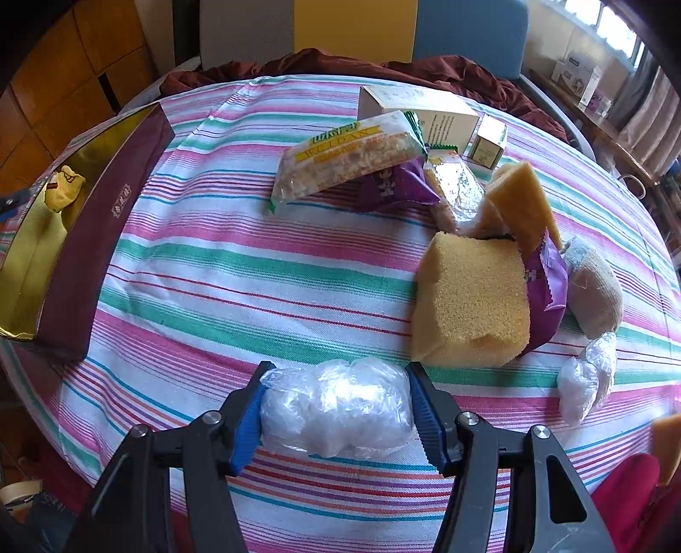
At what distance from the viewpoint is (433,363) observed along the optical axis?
0.13 meters

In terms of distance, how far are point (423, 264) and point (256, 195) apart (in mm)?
127

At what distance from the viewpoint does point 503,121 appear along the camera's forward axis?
10.04 inches

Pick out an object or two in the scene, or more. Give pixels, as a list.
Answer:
- yellow sock (64, 187)

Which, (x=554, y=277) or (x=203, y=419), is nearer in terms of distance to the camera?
(x=203, y=419)

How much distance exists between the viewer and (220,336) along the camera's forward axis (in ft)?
0.44

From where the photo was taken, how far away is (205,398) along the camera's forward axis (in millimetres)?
121

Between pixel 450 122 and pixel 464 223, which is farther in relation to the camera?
pixel 450 122

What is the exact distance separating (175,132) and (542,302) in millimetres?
394

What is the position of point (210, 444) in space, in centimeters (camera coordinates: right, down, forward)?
(-3.6, 4.3, 5.9)

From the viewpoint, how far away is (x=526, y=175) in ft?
0.36

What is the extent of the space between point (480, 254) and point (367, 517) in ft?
0.49

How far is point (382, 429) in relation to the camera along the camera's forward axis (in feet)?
0.29

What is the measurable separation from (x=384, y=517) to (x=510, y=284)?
0.14 metres

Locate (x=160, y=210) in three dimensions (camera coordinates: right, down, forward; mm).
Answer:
(-158, -75, 184)

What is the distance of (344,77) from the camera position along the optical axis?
0.28 meters

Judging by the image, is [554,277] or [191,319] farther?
[191,319]

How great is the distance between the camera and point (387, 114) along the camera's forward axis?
0.483ft
